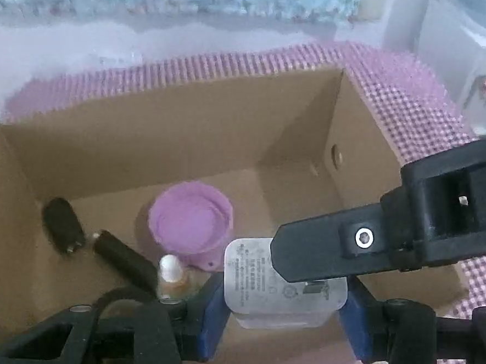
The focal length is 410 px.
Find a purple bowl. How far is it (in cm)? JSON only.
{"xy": [191, 221], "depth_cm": 34.0}
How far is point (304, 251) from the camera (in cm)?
10.9
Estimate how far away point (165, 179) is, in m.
0.370
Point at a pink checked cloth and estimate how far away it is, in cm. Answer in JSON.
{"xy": [417, 89], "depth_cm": 48.4}
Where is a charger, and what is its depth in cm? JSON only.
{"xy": [279, 281], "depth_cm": 12.4}
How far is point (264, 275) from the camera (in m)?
0.125
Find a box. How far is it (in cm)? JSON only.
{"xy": [186, 149], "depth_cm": 35.0}
